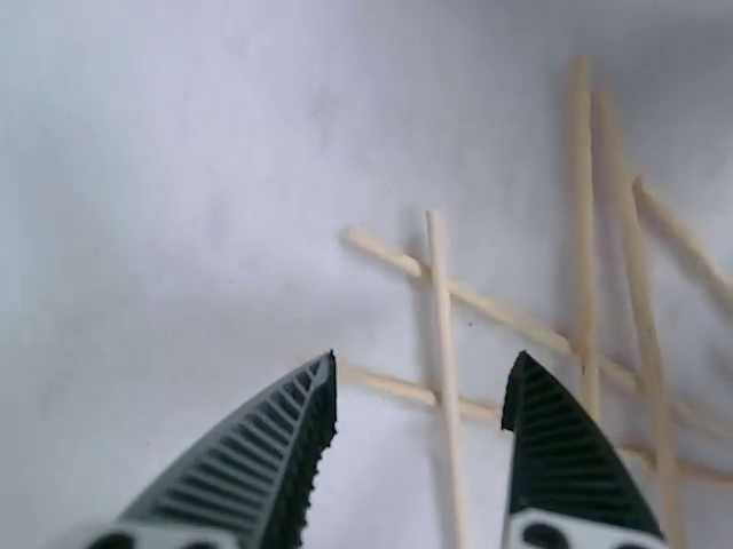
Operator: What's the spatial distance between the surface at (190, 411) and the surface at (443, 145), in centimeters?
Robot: Roughly 12.2 centimeters.
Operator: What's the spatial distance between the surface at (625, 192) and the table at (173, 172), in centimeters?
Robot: Roughly 13.9 centimeters.
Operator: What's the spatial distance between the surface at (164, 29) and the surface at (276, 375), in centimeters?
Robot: Roughly 11.6 centimeters.
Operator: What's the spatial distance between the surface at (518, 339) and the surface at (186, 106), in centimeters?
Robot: Roughly 12.8 centimeters.
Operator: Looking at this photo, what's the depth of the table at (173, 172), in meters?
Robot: Roughly 0.169 meters.
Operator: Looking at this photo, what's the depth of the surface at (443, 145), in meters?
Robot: Roughly 0.156 meters.
